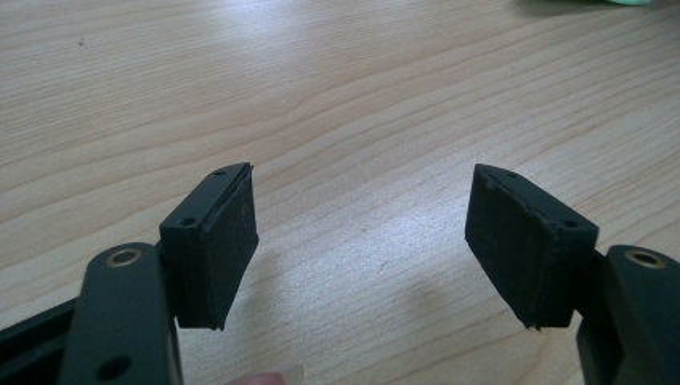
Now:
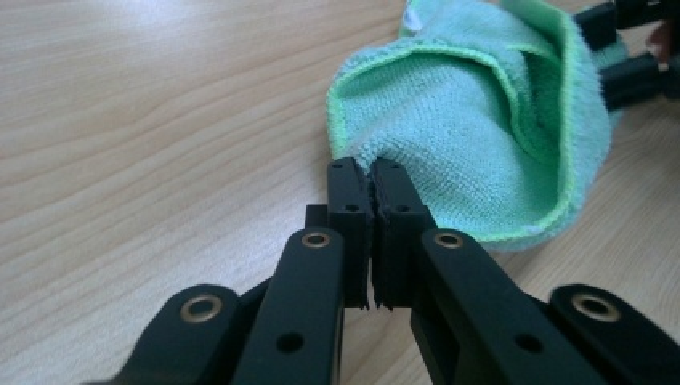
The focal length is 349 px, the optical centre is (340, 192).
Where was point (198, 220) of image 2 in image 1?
[344, 211]
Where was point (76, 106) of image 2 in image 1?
[236, 97]
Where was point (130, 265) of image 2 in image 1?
[284, 247]
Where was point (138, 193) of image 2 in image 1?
[290, 180]
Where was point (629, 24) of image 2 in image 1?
moved
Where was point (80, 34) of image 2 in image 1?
[240, 34]
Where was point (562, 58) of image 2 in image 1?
moved
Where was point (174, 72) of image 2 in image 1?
[319, 69]
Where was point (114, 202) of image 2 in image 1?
[269, 187]
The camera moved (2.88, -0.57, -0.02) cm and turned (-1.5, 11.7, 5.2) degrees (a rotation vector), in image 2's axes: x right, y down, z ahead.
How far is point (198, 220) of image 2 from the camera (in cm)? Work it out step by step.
Match in image 1: (344, 211)
Lens distortion: small
Corrected for the turn = (344, 211) rotated by (1.5, -11.7, -5.2) degrees = (273, 205)
Shift in x = 273 − 198 = 75 px
Pixels from centre = 273 − 340 = -67 px
Depth = (focal length × move right − pixels from centre × move ahead) / shift = (349 × 2.88 − (-67) × (-0.02)) / 75 = (1005.12 − 1.34) / 75 = 1003.78 / 75 = 13.4 cm
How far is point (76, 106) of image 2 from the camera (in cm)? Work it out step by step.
Match in image 1: (236, 97)
Lens distortion: small
Corrected for the turn = (236, 97) rotated by (1.5, -11.7, -5.2) degrees = (141, 92)
Shift in x = 141 − 76 = 65 px
Pixels from centre = 141 − 340 = -199 px
Depth = (focal length × move right − pixels from centre × move ahead) / shift = (349 × 2.88 − (-199) × (-0.02)) / 65 = (1005.12 − 3.98) / 65 = 1001.14 / 65 = 15.4 cm
